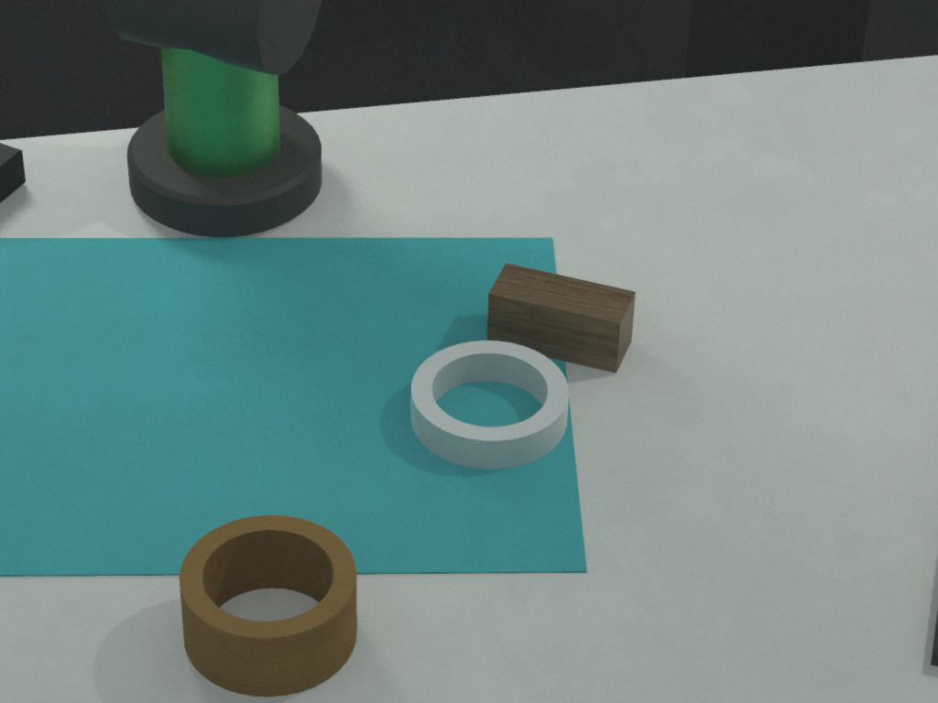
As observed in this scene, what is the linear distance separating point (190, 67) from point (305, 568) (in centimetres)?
42.0

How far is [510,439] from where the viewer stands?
150.7 cm

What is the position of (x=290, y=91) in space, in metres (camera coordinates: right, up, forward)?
(-0.247, 0.361, 3.280)

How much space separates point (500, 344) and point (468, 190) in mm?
219

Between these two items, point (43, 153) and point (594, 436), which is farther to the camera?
point (43, 153)

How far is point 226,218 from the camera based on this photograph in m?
1.70

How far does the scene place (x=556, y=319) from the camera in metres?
1.59

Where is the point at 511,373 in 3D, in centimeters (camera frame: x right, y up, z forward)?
(2.8, -1.4, 158.2)

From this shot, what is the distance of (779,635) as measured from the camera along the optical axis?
1.41 meters

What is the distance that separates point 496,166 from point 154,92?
155.8 centimetres

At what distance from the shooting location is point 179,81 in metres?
1.67

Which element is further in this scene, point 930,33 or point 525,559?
point 930,33

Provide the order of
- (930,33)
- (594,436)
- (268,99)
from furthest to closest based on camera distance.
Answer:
(930,33), (268,99), (594,436)

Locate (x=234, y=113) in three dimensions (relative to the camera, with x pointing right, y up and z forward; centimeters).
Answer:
(-16.6, 16.9, 167.9)

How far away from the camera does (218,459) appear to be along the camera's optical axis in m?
1.52

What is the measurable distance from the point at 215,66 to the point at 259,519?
0.39m

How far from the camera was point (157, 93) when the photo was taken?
326.6 cm

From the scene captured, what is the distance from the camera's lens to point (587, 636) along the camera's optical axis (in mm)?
1407

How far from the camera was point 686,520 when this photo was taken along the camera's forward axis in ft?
4.88

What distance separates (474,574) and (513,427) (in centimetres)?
11.4

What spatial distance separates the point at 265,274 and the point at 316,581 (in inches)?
13.07

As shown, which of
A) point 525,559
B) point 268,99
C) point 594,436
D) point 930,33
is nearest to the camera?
point 525,559
